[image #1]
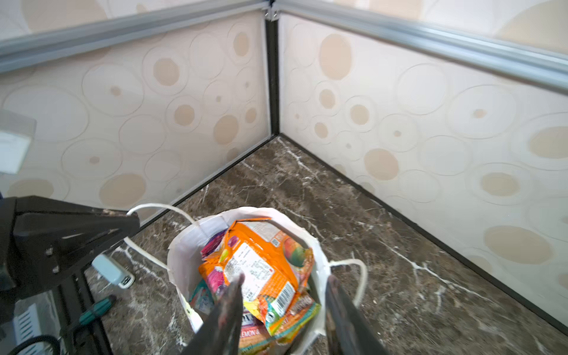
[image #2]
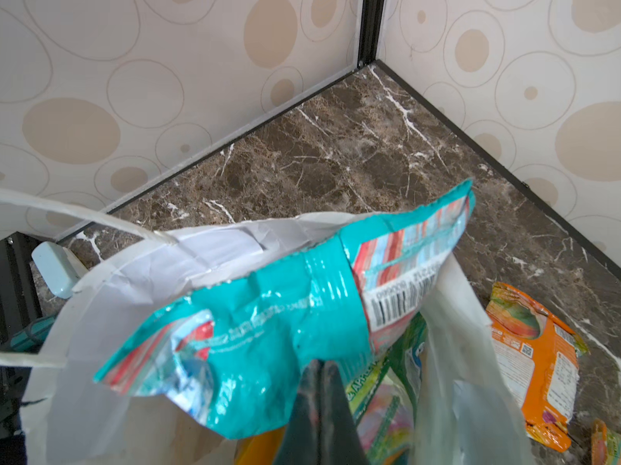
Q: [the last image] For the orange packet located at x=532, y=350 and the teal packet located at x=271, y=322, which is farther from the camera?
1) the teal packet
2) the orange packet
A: 2
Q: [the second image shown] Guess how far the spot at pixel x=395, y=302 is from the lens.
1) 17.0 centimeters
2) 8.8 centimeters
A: 2
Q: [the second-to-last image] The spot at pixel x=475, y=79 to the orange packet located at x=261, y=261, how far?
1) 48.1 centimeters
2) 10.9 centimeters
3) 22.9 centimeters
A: 1
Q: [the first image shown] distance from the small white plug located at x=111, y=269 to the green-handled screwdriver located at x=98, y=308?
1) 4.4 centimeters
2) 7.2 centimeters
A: 2
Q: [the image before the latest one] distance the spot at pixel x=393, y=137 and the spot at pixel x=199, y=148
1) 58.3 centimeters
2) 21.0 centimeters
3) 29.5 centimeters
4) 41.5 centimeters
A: 1
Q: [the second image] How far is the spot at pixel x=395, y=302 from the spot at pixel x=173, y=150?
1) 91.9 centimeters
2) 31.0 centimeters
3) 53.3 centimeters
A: 3
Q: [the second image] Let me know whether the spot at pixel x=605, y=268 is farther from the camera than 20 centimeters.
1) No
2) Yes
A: 2
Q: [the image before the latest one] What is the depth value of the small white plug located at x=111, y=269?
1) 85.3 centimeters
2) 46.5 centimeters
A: 2
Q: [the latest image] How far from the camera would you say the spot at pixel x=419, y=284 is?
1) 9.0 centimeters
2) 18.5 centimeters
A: 1
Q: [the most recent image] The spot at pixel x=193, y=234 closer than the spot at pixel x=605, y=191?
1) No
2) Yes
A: 2
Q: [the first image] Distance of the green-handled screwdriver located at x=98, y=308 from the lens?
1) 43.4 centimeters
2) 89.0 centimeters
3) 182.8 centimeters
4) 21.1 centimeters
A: 1
